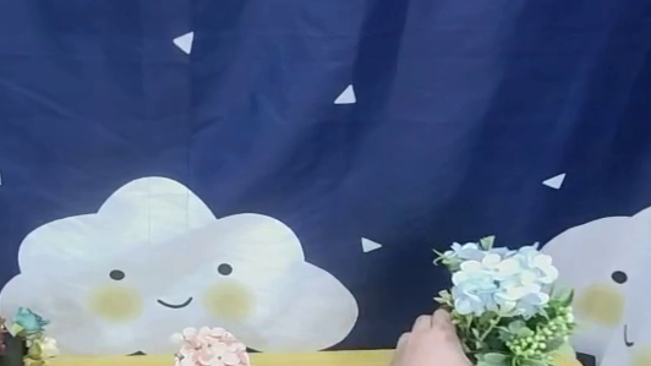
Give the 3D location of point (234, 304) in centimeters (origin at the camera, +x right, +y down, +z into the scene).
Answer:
(-11.7, 17.4, 72.2)

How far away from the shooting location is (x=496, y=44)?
2.058 feet

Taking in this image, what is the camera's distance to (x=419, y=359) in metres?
0.469

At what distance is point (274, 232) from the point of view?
686 mm

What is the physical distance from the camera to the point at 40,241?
2.079ft

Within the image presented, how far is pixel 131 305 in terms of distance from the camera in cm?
68.8

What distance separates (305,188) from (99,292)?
0.290 metres

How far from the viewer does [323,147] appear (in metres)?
0.648

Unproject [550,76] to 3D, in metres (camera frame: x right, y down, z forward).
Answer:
(0.223, -0.115, 0.650)

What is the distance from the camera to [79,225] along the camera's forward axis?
635 mm

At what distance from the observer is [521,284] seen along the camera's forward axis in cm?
48.5

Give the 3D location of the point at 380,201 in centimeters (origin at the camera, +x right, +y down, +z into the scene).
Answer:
(6.3, 2.6, 69.1)

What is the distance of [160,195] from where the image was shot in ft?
2.069
